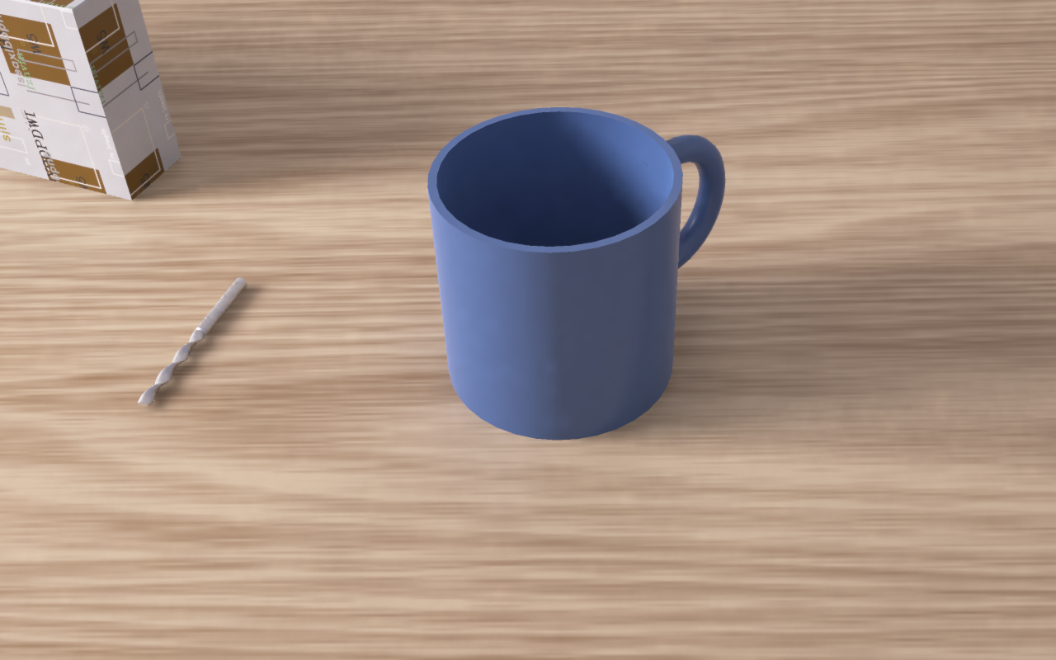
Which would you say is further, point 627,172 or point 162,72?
point 162,72

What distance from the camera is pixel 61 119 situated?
0.528 m

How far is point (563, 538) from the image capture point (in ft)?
1.284

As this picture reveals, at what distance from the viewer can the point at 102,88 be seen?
509 millimetres

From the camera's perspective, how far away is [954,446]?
414 millimetres

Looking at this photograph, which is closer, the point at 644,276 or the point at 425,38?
the point at 644,276

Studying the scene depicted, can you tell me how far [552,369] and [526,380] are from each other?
0.011 meters

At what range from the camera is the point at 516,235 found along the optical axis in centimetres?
46.2

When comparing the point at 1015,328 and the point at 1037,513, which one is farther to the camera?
the point at 1015,328

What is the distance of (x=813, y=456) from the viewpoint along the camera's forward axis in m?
0.413

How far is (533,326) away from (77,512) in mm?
167

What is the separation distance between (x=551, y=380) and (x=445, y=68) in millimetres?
270

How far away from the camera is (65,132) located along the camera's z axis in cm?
53.2

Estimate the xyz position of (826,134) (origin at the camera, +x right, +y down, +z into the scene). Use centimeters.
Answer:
(13.8, -9.1, 56.2)

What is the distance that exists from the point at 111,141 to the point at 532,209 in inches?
7.75

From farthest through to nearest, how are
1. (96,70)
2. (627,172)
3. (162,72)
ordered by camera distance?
(162,72) → (96,70) → (627,172)

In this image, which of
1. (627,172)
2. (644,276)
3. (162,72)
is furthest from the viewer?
(162,72)

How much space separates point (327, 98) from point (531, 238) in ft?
0.625

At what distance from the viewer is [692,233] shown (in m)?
0.462

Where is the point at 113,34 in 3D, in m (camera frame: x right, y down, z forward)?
(-0.174, -0.124, 0.507)

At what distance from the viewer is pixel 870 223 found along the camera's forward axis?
0.510 meters

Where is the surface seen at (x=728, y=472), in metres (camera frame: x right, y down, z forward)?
(0.068, 0.048, 0.410)

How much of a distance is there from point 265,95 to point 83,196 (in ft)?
0.357
